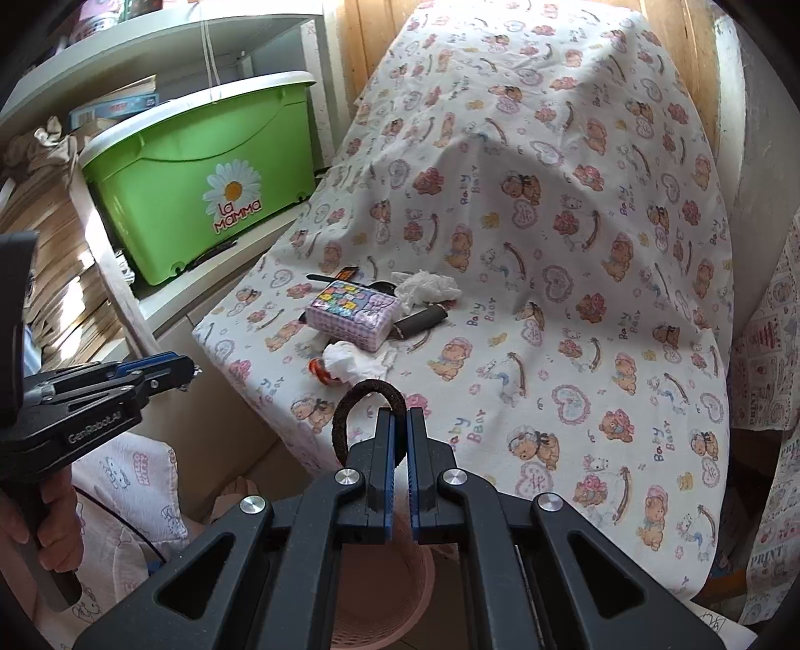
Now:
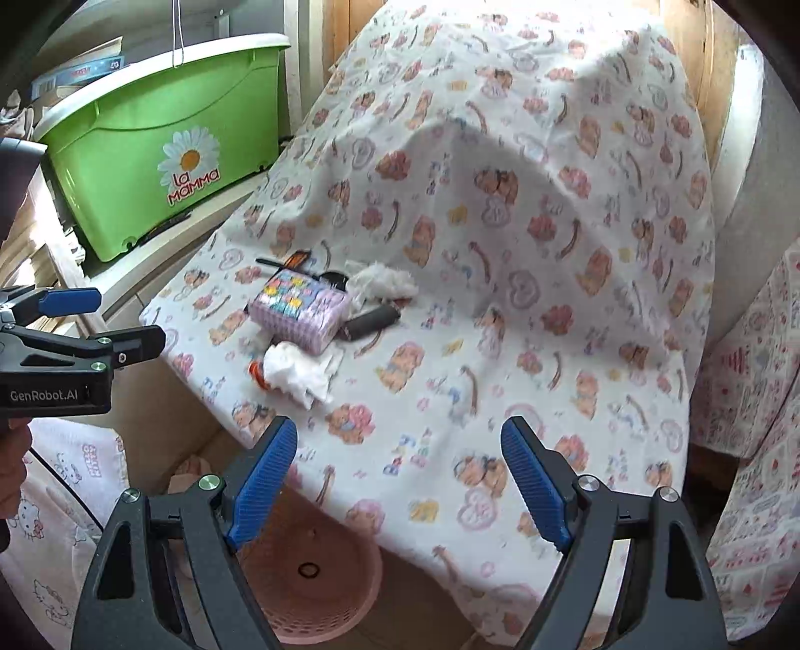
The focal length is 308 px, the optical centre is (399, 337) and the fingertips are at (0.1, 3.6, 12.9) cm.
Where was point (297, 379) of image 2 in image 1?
[356, 369]
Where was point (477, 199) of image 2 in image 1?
[506, 204]
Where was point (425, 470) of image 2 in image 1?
[481, 445]
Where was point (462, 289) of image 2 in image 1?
[501, 288]
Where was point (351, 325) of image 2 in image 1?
[403, 325]
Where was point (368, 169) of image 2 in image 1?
[406, 187]
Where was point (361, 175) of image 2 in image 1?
[399, 193]
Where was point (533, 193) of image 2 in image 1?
[554, 193]
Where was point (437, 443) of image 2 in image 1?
[491, 421]
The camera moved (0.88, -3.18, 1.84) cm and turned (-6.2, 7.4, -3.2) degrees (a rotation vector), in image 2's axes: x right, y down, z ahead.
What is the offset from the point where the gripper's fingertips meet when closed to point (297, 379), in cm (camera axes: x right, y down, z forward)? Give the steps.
In image 1: (356, 369)
Lens distortion: small
With the camera's turn undone = (356, 369) rotated by (6.2, -7.4, 3.2) degrees = (314, 332)
Disparity in y = 332 − 379 = -47 px
Pixels from centre = 332 − 337 = -5 px
Depth = (focal length × move down − pixels from centre × move ahead) / disparity = (308 × (-3.18) − (-5) × 1.84) / (-47) = (-979.44 − (-9.2)) / (-47) = -970.24 / (-47) = 20.6 cm
Right of the camera ≈ -7.2 cm
Down from the camera ≈ 3.0 cm
Offset = (right, down, depth) − fingertips = (-7.2, 3.0, 20.6) − (0.1, 3.6, 12.9) = (-7.3, -0.6, 7.7) cm
Is that point where the fingertips would close? no
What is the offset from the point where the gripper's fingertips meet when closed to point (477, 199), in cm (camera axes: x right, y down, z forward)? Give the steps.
In image 1: (506, 204)
Lens distortion: too large to triangulate
Depth ≈ 23.8 cm
Right of the camera ≈ 6.6 cm
Down from the camera ≈ -11.7 cm
Offset = (right, down, depth) − fingertips = (6.6, -11.7, 23.8) − (0.1, 3.6, 12.9) = (6.5, -15.3, 10.9) cm
Is that point where the fingertips would close? no
